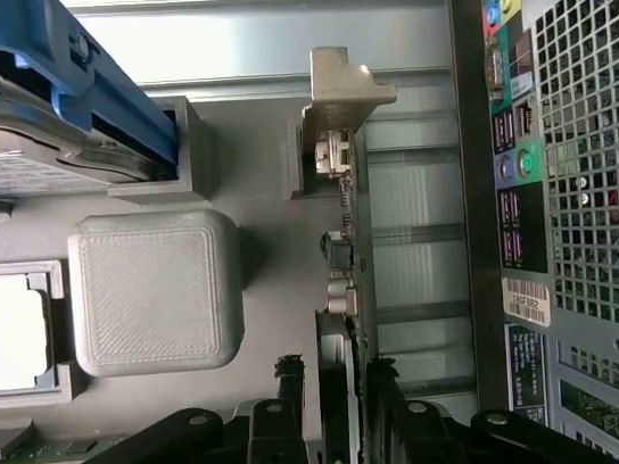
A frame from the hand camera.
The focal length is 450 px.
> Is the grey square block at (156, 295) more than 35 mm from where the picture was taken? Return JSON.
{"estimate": true}
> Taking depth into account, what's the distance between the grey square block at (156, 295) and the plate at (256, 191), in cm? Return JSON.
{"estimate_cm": 14.5}
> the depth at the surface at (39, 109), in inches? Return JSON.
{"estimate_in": 3.5}
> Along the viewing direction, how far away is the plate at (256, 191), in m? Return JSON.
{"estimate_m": 0.219}
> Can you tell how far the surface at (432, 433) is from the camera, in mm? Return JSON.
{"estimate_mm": 94}
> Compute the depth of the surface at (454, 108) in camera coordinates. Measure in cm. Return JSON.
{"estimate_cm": 22.6}
